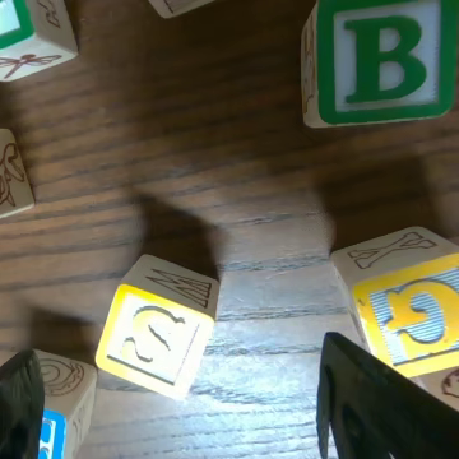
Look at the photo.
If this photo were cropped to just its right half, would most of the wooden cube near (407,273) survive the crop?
yes
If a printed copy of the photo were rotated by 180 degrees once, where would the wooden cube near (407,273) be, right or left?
left
